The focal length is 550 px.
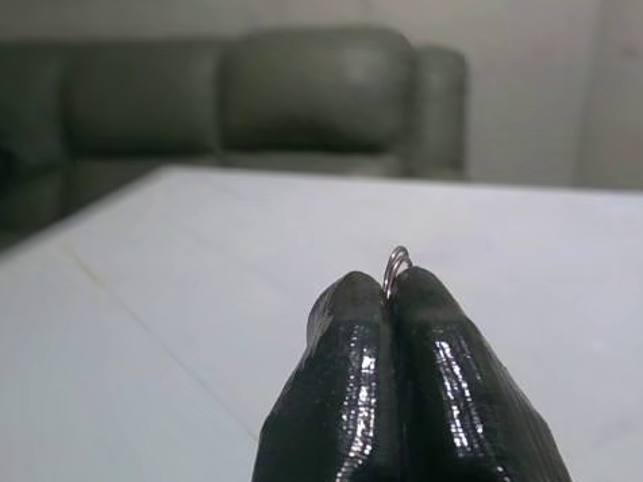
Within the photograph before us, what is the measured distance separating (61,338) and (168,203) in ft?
1.48

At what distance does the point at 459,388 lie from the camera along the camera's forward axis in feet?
0.20

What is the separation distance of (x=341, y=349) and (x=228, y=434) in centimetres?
23.3

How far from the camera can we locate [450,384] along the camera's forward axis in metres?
0.06

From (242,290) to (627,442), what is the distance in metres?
0.28

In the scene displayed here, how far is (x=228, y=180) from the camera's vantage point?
881 mm

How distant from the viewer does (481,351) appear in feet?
0.22

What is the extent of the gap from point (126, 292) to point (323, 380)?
40.4 centimetres

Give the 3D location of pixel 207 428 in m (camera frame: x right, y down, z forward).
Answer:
(-0.060, 0.098, 0.283)

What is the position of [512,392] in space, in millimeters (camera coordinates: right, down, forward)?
(23, 18, 64)

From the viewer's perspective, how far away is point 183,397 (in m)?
0.31

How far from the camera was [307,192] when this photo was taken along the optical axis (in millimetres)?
845

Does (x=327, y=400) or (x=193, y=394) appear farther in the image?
(x=193, y=394)

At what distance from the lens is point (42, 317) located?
399mm

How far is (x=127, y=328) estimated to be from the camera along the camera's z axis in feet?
1.25
